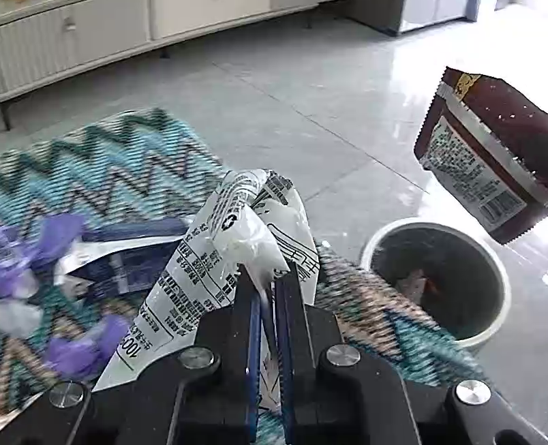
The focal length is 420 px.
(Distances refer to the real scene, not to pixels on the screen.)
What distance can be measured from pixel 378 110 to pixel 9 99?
1.353 m

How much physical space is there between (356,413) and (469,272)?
676mm

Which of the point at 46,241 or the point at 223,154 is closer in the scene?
the point at 46,241

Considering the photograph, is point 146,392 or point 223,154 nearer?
point 146,392

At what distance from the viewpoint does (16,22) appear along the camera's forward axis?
99.9 centimetres

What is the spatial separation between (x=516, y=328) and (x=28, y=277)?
3.035 ft

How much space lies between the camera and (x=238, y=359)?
8.3cm

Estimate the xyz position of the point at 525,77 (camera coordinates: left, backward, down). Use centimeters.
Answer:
(-132.7, -181.2, -71.3)

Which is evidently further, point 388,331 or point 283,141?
point 283,141

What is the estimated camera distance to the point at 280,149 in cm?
121.9

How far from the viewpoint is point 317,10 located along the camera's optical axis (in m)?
2.112

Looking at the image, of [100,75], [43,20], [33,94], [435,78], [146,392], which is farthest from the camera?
[435,78]

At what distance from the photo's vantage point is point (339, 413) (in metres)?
0.070

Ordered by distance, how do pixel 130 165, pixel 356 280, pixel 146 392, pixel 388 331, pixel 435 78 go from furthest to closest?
pixel 435 78 → pixel 130 165 → pixel 356 280 → pixel 388 331 → pixel 146 392

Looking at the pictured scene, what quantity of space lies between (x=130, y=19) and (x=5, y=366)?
135.8 centimetres

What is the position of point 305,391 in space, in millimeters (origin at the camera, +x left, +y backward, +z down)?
(-6, -75, 32)

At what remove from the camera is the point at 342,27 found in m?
1.991

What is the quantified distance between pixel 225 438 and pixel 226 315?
3.5 centimetres

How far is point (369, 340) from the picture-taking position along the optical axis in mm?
290

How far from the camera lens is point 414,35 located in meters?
2.031

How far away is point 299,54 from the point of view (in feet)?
5.551

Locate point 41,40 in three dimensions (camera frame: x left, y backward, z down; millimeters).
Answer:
(748, -1103, -561)

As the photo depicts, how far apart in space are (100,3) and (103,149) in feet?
3.475
